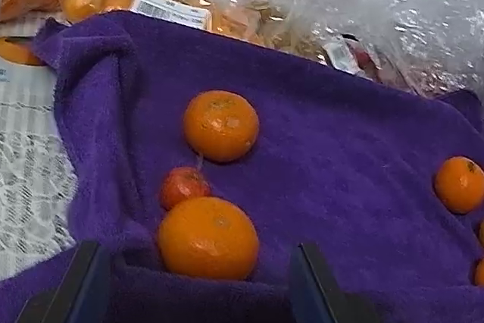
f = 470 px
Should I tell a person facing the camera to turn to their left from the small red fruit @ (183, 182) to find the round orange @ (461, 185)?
Yes
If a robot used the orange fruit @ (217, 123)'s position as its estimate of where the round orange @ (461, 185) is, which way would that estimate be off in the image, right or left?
Left
